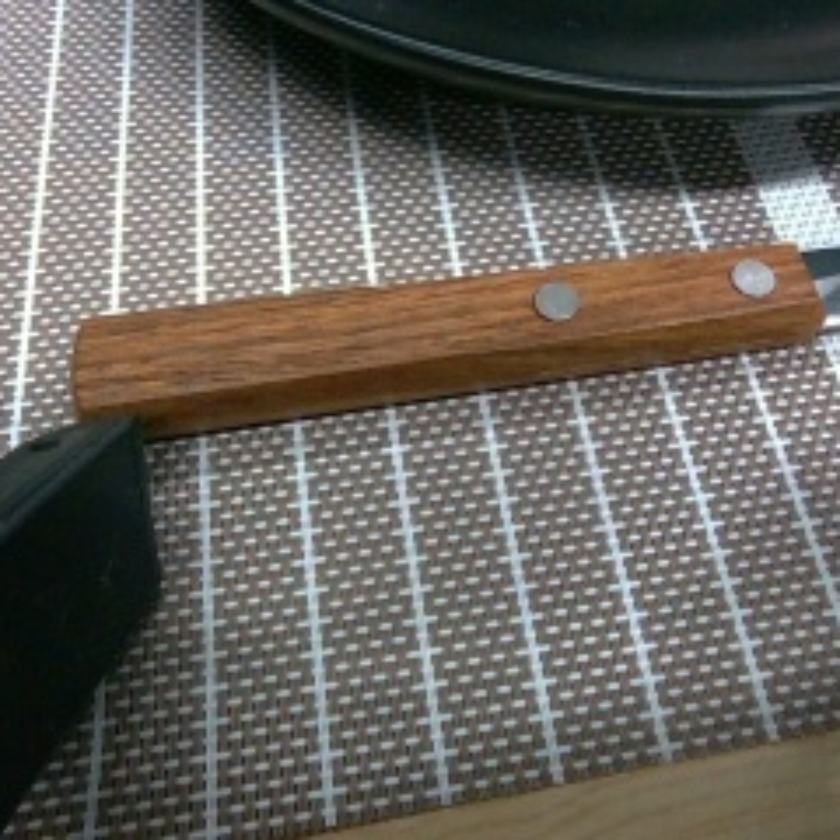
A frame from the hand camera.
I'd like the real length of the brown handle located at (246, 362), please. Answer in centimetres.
9.8 cm
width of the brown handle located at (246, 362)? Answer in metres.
0.015 m
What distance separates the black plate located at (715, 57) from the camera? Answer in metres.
0.108 m
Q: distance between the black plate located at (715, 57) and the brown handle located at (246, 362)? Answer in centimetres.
7.8 cm
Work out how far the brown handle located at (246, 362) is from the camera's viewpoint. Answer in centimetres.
9.6 cm
